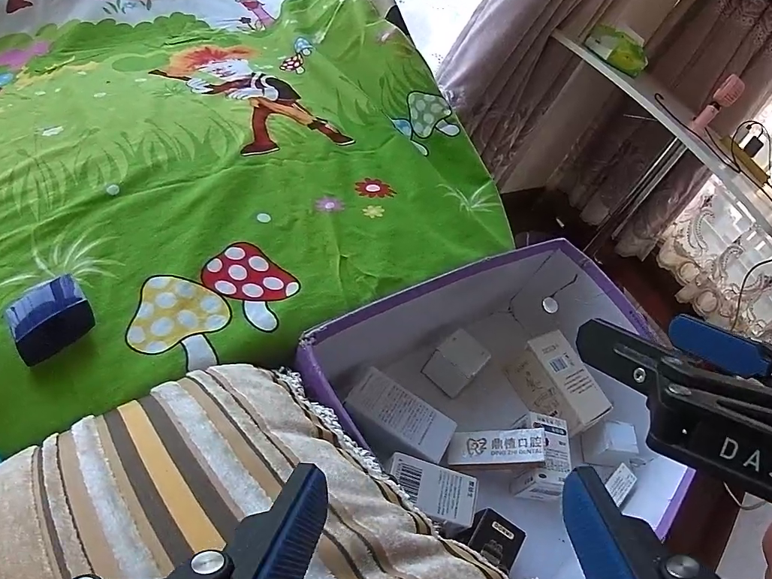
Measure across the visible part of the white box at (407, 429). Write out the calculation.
Physical span ≈ 8.3 cm
Opposite edges: (351, 391), (443, 453)
Span in pixels = sqrt((443 - 351)^2 + (453 - 391)^2) = 111 px
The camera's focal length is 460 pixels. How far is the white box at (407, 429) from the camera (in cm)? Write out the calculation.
Depth = focal length * physical span / span in pixels = 460 * 8.3 / 111 = 34.4 cm
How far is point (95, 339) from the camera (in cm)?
20.4
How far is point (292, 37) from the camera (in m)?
0.453
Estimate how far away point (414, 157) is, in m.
0.410
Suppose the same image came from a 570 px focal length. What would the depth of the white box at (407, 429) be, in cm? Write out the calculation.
Depth = focal length * physical span / span in pixels = 570 * 8.3 / 111 = 42.6 cm
